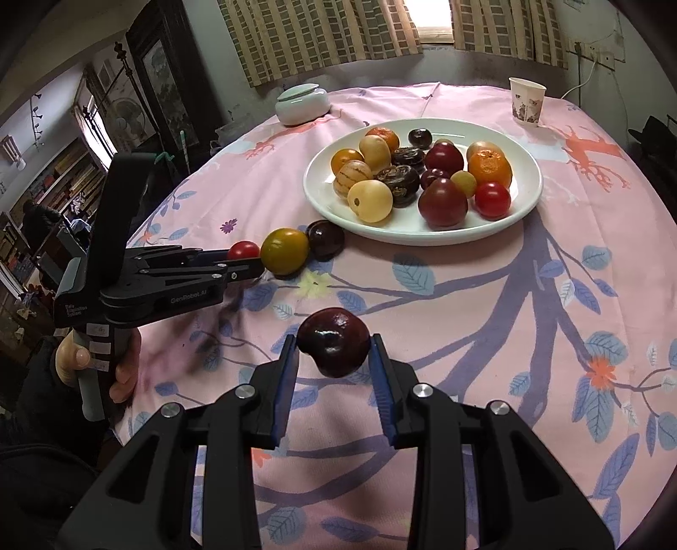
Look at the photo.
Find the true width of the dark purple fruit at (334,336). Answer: I'd say 3.2cm.
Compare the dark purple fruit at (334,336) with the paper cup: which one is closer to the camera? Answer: I'd say the dark purple fruit.
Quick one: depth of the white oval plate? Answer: About 21.8cm.
